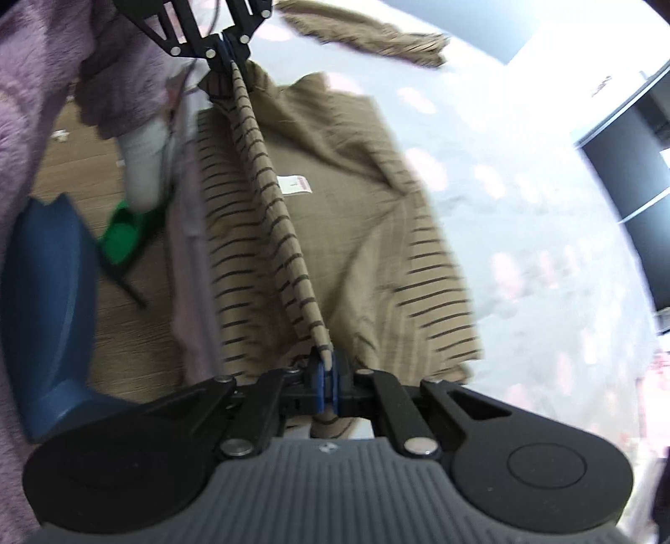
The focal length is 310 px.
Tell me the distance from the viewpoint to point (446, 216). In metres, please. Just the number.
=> 0.409
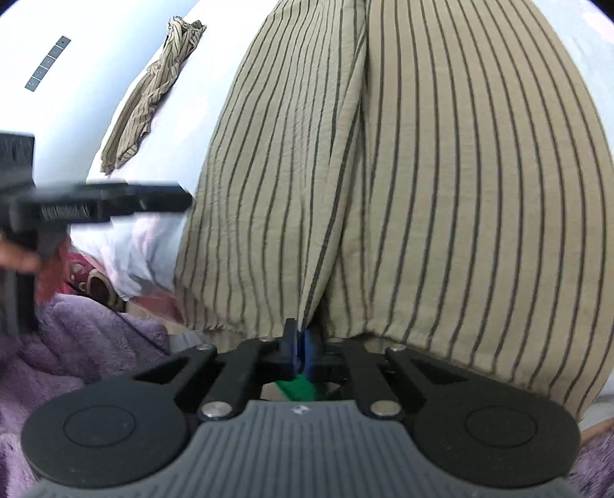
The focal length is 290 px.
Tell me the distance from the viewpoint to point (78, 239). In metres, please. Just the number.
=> 0.577
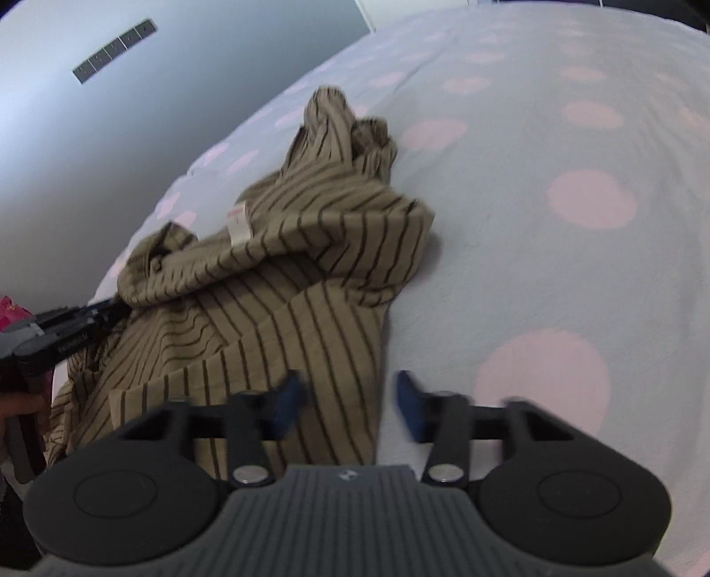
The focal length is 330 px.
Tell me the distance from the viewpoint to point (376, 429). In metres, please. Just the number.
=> 0.150
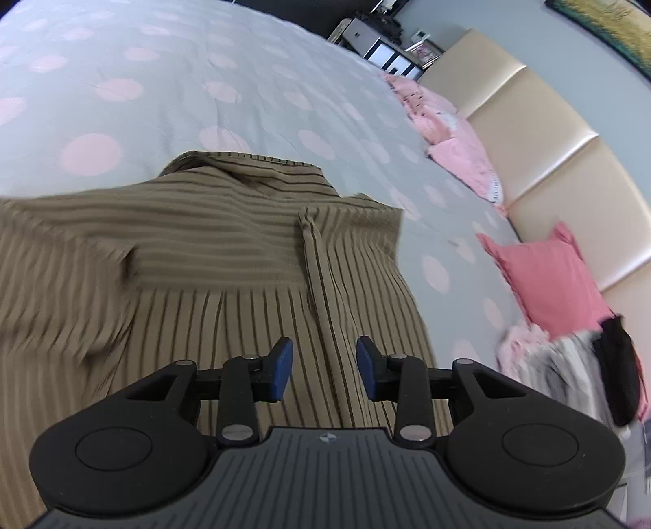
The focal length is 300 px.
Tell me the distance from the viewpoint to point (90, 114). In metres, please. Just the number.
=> 0.236
